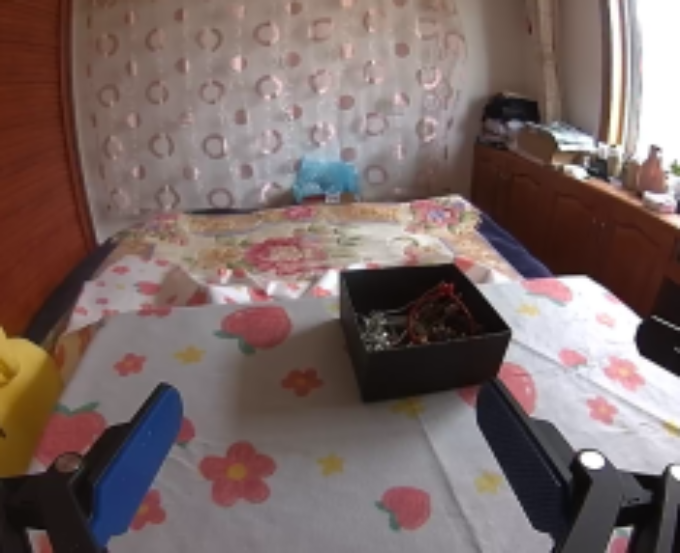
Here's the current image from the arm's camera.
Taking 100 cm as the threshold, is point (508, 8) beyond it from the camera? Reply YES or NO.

YES

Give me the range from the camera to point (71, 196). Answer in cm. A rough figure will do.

98 cm

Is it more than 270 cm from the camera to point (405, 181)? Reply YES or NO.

NO

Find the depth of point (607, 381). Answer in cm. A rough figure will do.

29 cm

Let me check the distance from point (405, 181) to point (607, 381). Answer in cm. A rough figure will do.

200 cm

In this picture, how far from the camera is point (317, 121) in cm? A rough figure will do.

200 cm

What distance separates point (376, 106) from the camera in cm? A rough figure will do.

198 cm

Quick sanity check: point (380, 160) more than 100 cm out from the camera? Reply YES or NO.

YES

